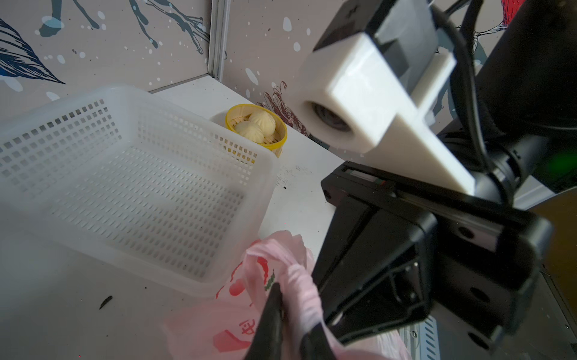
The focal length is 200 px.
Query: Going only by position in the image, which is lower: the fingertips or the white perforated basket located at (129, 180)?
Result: In the image, the fingertips appear lower than the white perforated basket located at (129, 180).
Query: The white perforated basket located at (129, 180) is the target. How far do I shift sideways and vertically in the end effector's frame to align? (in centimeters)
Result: Move the gripper 29.0 centimeters to the left and 8.7 centimeters down.
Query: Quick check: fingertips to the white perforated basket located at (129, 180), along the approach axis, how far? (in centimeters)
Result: Estimated 26.6 centimeters.
